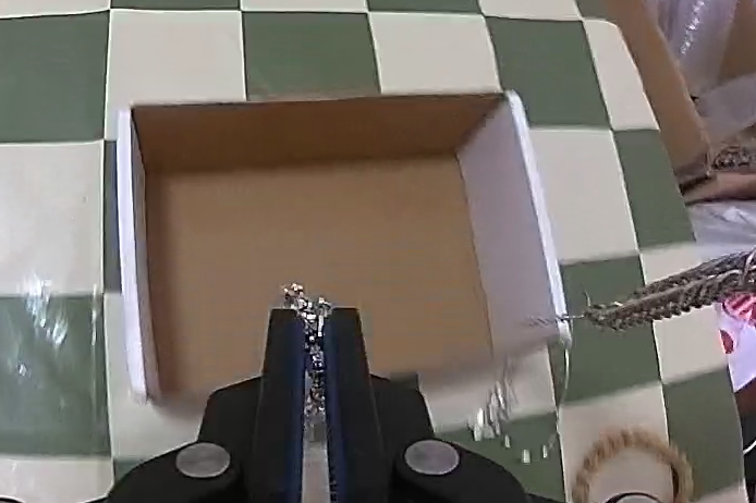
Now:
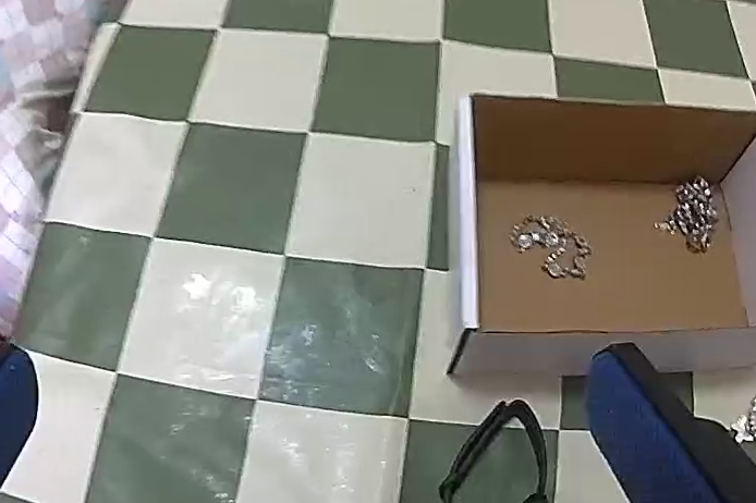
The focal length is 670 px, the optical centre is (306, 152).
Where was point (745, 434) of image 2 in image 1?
[484, 427]
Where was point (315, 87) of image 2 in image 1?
out of view
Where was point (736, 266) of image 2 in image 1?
[463, 243]
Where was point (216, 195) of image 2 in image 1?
out of view
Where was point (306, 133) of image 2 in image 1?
out of view
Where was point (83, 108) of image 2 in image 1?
out of view
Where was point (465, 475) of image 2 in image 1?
out of view
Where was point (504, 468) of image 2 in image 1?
hidden
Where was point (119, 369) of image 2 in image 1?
out of view
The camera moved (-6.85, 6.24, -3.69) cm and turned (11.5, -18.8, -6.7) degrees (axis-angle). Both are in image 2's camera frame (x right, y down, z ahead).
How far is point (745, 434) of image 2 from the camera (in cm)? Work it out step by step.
Match in image 1: (484, 427)
Lens distortion: too large to triangulate
Depth ≈ 26.9 cm
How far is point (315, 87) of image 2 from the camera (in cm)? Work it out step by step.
Match in image 1: out of view, so can't triangulate
Depth ≈ 41.3 cm
